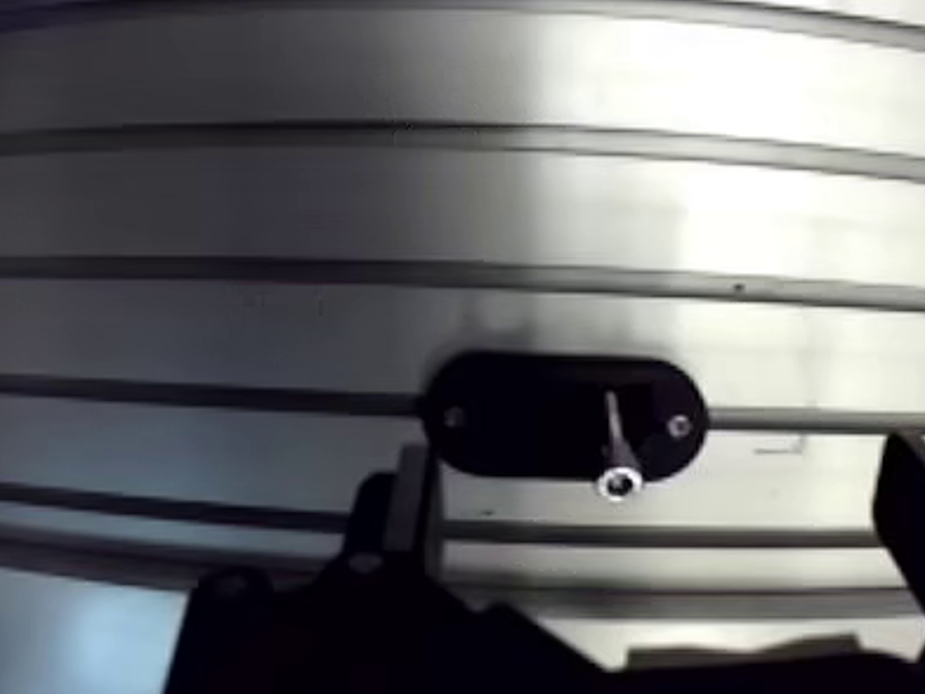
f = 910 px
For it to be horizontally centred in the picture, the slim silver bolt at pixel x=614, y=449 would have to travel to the left.
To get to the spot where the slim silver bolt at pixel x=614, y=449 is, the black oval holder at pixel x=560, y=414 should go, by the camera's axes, 1.6 centimetres right, 1.0 centimetres down and 2.6 centimetres back.
